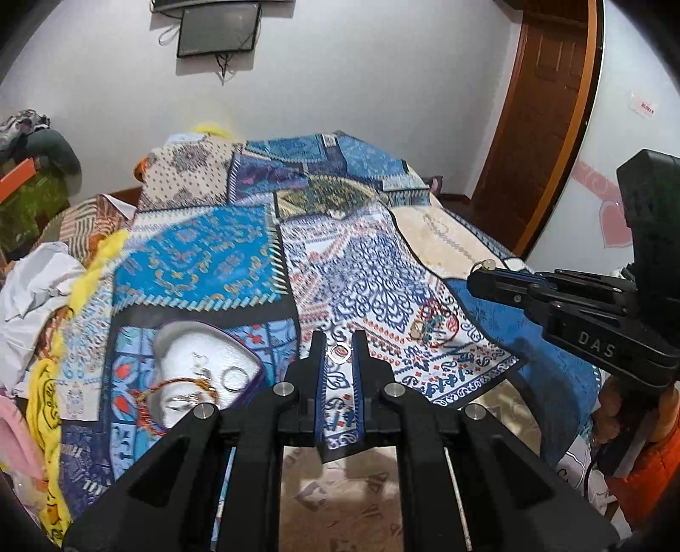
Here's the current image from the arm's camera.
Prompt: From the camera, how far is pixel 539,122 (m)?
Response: It's 1.213 m away.

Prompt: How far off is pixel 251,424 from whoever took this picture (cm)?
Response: It's 6.1 cm away.

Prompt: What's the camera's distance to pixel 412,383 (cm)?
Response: Looks like 17.5 cm.

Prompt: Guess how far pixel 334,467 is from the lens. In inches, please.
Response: It's roughly 4.7 in from the lens.

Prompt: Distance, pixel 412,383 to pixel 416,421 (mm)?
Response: Roughly 122 mm in a straight line.

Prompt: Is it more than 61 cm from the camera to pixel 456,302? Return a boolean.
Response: False

